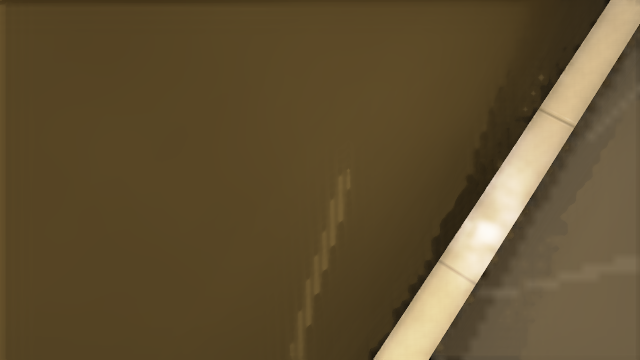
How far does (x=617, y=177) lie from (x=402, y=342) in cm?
68.9

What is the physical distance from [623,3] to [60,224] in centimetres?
106.2

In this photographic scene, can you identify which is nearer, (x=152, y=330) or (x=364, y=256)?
(x=152, y=330)

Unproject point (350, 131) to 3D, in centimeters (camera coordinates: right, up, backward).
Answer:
(0.9, 1.4, -15.5)

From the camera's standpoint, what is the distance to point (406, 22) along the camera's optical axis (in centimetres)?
14.6

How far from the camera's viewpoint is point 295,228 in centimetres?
16.0

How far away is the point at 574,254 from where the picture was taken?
0.292 ft

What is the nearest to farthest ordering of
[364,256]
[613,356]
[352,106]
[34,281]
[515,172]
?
[613,356] < [34,281] < [352,106] < [364,256] < [515,172]

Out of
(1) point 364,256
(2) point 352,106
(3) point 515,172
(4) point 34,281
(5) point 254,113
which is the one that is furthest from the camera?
(3) point 515,172

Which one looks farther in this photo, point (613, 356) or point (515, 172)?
point (515, 172)

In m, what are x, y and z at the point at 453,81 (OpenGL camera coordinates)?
(0.057, 0.042, -0.234)

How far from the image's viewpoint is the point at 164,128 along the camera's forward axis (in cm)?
8.2

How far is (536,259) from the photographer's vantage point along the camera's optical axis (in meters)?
0.145

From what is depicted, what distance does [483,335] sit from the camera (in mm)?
158

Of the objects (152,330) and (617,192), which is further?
(152,330)

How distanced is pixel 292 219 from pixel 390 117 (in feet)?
0.173

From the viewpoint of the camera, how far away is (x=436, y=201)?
40.3cm

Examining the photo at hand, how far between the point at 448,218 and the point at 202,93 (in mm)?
500

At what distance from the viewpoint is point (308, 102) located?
0.121m

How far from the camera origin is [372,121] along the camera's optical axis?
16.7 cm

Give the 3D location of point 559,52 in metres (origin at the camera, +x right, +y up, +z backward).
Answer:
(0.271, 0.144, -0.618)

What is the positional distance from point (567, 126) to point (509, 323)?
2.680 ft

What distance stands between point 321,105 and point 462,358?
0.344 ft
